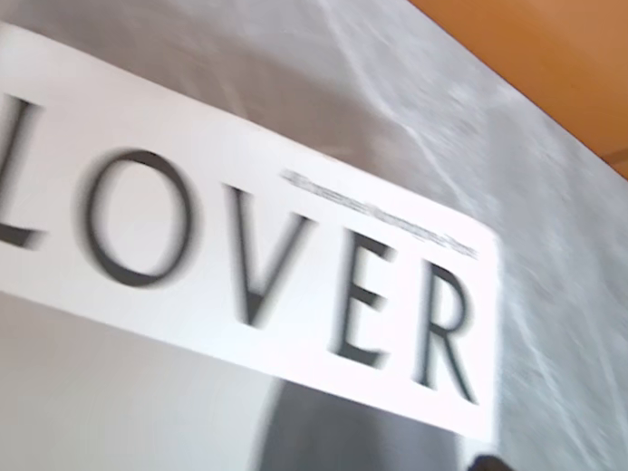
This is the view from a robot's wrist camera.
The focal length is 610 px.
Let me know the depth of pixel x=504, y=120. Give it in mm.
305 millimetres

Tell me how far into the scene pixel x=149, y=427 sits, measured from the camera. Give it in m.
0.147 metres

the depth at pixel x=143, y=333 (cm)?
14.9 centimetres

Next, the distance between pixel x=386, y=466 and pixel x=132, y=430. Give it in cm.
7.3 centimetres

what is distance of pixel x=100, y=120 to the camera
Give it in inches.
5.9 inches

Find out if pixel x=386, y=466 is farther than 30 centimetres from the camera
nope

